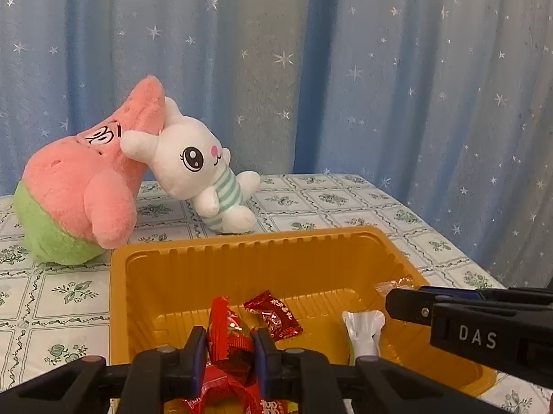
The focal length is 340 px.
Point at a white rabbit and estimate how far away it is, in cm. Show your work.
Location: (195, 177)
Edge pixels: (158, 133), (257, 224)
Span in the image = sqrt((257 - 158)**2 + (224 - 133)**2) = 134 px
Actual span ~ 16.3 cm
Depth = focal length * actual span / span in the image = 340 * 16.3 / 134 = 41.4 cm
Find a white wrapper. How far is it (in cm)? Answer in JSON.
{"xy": [363, 329], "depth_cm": 28.5}
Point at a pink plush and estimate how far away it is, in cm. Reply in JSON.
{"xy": [81, 201], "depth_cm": 31.4}
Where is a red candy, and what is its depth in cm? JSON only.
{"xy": [225, 329], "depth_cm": 13.9}
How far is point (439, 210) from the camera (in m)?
0.79
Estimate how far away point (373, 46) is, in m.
0.56
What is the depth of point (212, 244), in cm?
30.1
